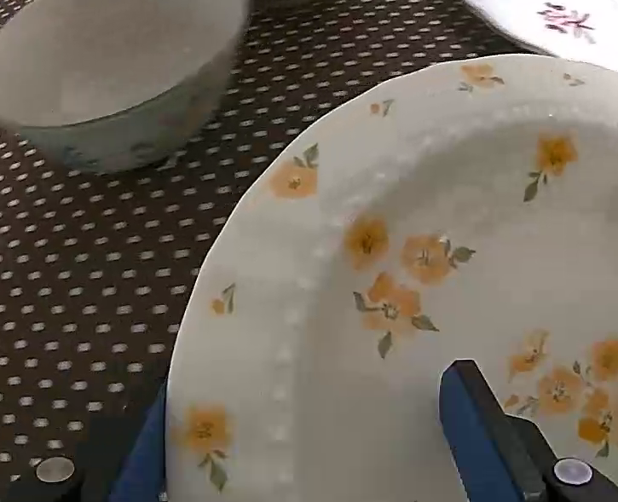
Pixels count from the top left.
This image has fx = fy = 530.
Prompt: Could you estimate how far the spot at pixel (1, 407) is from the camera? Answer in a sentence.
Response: In camera coordinates, the spot at pixel (1, 407) has a depth of 18.9 cm.

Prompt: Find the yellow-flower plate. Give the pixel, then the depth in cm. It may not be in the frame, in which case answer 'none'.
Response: (520, 317), 13.2 cm

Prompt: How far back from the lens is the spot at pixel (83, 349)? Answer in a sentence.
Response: The spot at pixel (83, 349) appears at a camera distance of 20.3 cm.

